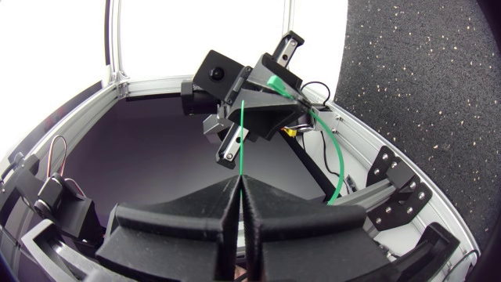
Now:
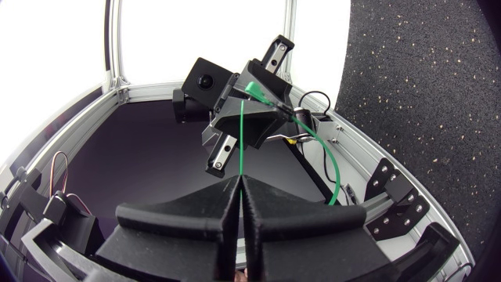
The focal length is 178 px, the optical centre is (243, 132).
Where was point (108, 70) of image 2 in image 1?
[108, 64]
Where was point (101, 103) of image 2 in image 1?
[101, 97]
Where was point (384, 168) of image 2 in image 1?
[385, 156]
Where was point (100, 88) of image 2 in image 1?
[100, 82]
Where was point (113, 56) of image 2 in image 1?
[113, 52]
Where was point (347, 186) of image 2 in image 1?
[348, 176]
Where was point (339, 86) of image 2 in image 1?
[338, 77]
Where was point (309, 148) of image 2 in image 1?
[309, 139]
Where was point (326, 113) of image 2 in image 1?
[326, 103]
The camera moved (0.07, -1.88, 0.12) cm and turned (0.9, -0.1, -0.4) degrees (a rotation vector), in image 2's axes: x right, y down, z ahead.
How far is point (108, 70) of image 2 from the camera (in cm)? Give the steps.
Match in image 1: (108, 64)
Lens distortion: too large to triangulate
Estimated depth ≈ 55.3 cm
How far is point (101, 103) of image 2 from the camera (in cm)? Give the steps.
Match in image 1: (101, 97)
Lens distortion: too large to triangulate
Estimated depth ≈ 48.2 cm
